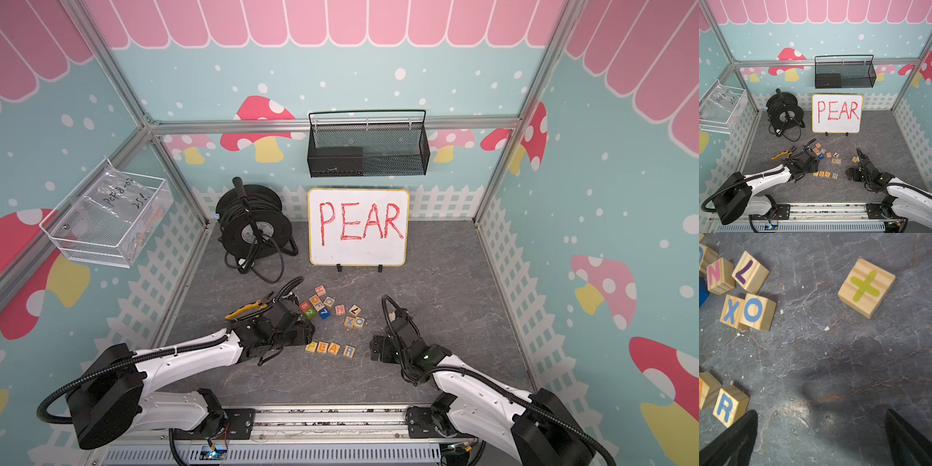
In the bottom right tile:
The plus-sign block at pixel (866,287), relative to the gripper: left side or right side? Going by the photo, right.
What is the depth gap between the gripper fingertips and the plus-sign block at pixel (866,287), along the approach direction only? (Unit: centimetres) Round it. Looks like 4 centimetres.
